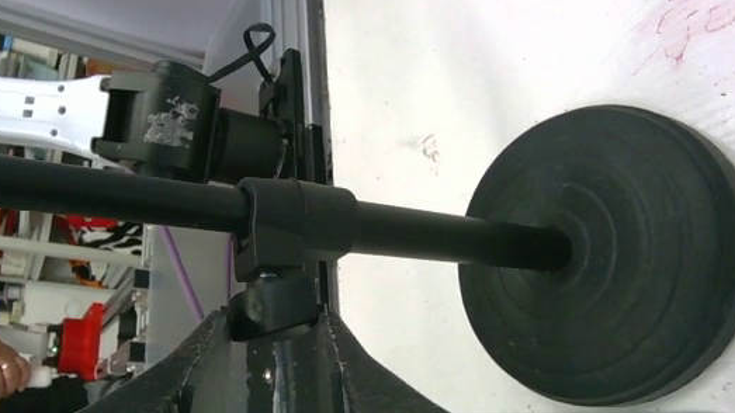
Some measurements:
Q: So how far away from us is the collar knob in this picture (cm)? Round it. Reply in plain English.
A: Estimated at 14 cm.
